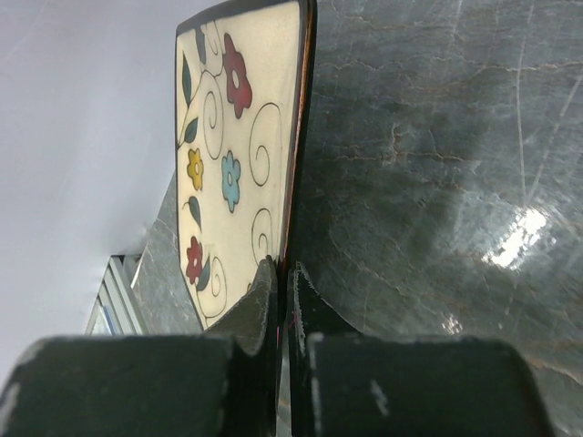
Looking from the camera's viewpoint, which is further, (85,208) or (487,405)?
(85,208)

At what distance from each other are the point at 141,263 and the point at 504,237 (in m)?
0.371

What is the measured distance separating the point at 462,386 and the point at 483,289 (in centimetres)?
14.6

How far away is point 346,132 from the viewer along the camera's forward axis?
0.705 feet

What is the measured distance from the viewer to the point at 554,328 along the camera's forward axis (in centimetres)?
14.0

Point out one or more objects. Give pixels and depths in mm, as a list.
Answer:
- plate (239, 136): 184 mm

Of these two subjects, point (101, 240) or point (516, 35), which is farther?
point (101, 240)

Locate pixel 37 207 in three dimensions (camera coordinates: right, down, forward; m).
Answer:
(-0.273, -0.013, 0.382)

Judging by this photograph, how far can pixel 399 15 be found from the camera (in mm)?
193

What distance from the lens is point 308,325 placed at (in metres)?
0.082

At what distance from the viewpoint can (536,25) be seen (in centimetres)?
14.8

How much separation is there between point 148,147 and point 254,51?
29.7 cm

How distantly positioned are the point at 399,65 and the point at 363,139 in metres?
0.044

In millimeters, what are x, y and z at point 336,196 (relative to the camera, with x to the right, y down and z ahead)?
(29, -14, 218)

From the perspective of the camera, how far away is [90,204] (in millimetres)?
415

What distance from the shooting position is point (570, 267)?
13.7cm

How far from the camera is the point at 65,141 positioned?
1.172ft

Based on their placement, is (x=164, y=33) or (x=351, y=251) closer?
(x=351, y=251)
